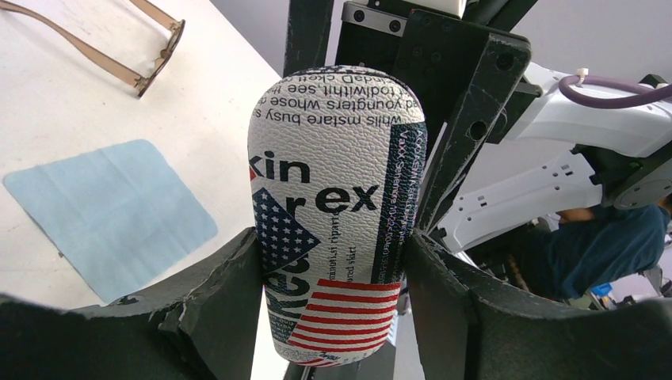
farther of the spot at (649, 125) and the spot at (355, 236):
the spot at (649, 125)
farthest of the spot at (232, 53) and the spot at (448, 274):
the spot at (232, 53)
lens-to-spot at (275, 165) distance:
11.0 centimetres
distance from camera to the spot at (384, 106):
10.5 centimetres
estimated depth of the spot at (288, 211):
11.5 centimetres
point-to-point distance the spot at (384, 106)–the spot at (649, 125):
37.4 centimetres
